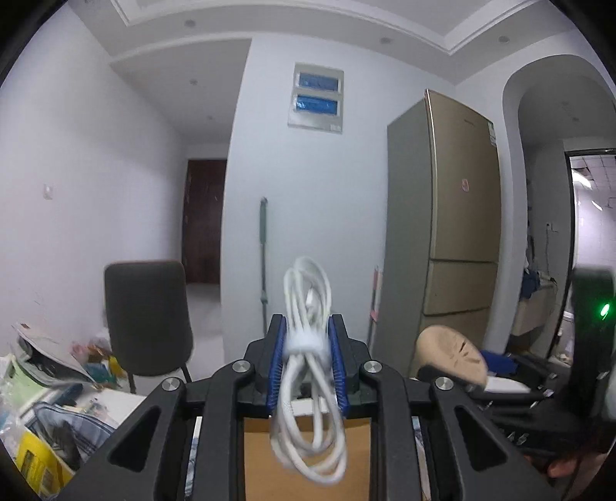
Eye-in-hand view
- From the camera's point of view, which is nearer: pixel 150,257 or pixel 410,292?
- Looks like pixel 410,292.
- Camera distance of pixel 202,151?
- Maybe 3.55 metres.
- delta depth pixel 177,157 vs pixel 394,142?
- Pixel 177,157 is farther by 1.86 metres.
